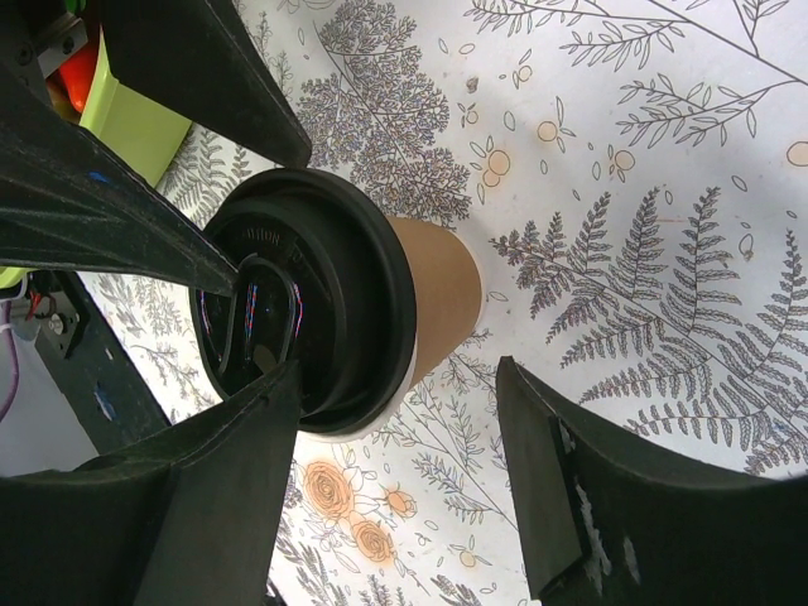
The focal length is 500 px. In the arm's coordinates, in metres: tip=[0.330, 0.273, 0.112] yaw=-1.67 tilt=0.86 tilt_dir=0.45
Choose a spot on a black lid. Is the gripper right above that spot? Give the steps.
Black lid: at (323, 299)
Going straight down, the gripper lands at: (399, 372)
Gap right in the picture ≈ -0.017 m
Gap up in the picture ≈ 0.022 m
Picture right, in the arm's axes = (cos(yaw), sin(yaw)) = (cos(-1.67), sin(-1.67)) = (-0.099, -0.995)
Picture up, in the arm's axes = (-sin(yaw), cos(yaw)) = (0.995, -0.099)
Move = gap right × picture right + gap up × picture up = -0.017 × (-0.099, -0.995) + 0.022 × (0.995, -0.099) = (0.024, 0.015) m
Target = tip + move = (0.330, 0.273) + (0.024, 0.015) = (0.354, 0.288) m
Length of the move = √(0.024² + 0.015²) = 0.028 m
Lined up (within 0.02 m)? 0.028 ≥ 0.02, so no
